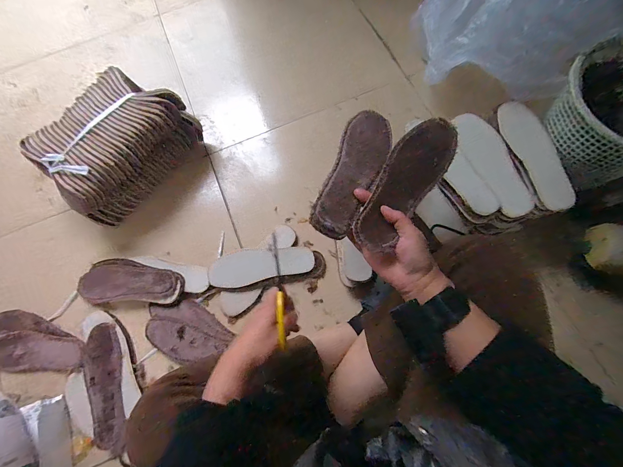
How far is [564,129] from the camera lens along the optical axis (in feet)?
1.742

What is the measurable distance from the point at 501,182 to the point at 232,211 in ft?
2.010

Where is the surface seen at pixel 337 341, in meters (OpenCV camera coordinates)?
(0.049, 0.205, 0.543)

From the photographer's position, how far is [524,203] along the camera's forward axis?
57.3 centimetres

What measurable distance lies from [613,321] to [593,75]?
0.495m

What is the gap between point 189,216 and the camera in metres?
0.749

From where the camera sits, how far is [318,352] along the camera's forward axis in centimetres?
53.3

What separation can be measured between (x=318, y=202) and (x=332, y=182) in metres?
0.038

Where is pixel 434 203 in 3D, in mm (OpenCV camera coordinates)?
(241, -58, 563)

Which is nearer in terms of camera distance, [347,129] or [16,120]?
[347,129]

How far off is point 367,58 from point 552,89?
0.699m

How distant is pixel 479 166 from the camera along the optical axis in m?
0.574

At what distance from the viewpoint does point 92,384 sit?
2.026 ft

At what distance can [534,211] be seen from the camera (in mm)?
570

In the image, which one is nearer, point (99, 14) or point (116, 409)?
point (116, 409)

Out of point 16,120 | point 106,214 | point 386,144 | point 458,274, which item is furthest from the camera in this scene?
point 16,120

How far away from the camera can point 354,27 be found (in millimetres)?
1044

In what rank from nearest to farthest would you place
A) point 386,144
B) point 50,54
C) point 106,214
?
point 386,144, point 106,214, point 50,54

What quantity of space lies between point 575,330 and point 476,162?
0.417m

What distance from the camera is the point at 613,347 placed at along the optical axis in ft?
1.748

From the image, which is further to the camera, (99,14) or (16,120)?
(99,14)

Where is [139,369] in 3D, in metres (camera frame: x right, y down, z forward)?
(-0.381, 0.302, 0.632)

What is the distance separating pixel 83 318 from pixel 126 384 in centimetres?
19.6
